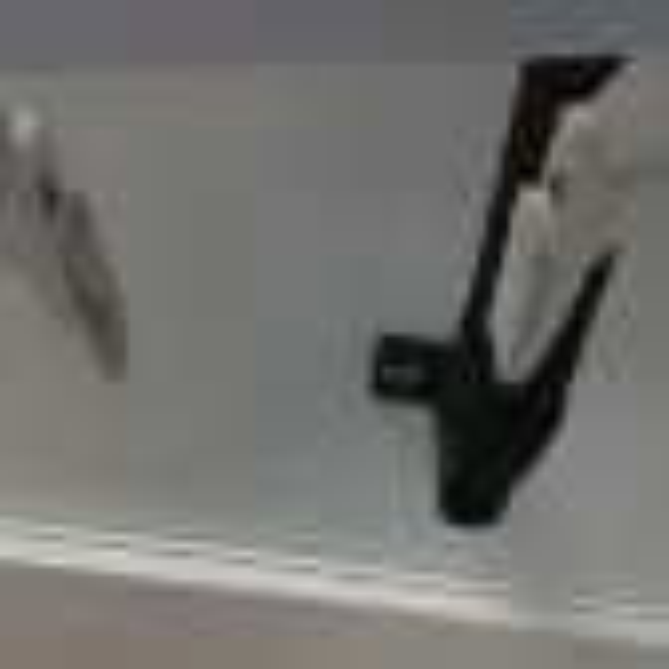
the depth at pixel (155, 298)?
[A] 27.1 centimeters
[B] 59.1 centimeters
A
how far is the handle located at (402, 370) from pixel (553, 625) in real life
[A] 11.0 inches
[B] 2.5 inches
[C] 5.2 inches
C
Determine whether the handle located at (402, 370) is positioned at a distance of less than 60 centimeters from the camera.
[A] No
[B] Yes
B
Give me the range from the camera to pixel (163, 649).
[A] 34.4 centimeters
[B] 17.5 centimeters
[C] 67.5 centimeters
A
